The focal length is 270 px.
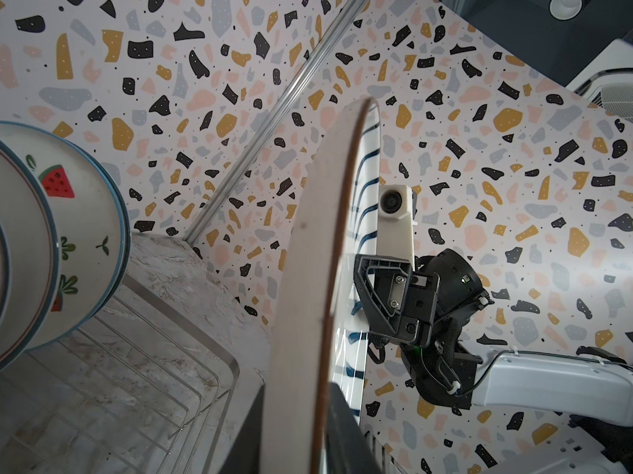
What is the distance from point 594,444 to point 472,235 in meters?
0.45

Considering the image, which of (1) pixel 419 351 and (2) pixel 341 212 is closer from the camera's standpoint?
(2) pixel 341 212

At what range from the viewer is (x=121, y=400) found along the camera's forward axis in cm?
30.2

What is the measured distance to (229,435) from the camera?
0.37m

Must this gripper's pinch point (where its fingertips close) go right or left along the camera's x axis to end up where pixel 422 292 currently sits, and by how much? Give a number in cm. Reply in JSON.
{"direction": "right", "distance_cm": 10.3}

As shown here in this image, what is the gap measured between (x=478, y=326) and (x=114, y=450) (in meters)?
0.75

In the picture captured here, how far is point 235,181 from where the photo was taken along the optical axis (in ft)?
2.69

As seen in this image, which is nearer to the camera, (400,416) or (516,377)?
(516,377)

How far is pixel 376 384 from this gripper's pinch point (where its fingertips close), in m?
0.71

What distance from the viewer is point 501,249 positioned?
2.292ft

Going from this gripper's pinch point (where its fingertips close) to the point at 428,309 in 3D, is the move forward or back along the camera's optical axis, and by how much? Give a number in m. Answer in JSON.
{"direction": "forward", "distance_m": 0.150}

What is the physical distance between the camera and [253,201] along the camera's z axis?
0.82m

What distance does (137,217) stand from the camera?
0.64 m

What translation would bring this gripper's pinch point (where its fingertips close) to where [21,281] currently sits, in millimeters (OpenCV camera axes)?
(-207, -25, 85)

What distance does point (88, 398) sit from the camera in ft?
0.91

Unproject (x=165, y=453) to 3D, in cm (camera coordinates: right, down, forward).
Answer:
(-18.0, 24.1, 29.2)

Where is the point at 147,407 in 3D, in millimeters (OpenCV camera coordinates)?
(-218, 206, 318)

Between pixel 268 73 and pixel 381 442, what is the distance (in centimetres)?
94.1

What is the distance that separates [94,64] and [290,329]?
55.0 centimetres

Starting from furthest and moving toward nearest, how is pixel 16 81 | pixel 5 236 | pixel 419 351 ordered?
pixel 16 81, pixel 419 351, pixel 5 236

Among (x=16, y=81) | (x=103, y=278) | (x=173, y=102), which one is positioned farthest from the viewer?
(x=173, y=102)

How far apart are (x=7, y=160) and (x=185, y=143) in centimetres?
47.0

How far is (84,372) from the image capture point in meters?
0.29

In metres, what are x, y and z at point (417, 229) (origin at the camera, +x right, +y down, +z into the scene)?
(0.272, -0.016, 0.744)

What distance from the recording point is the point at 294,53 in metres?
0.73

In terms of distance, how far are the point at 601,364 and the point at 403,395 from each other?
441 mm

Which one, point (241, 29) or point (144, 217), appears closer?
point (241, 29)
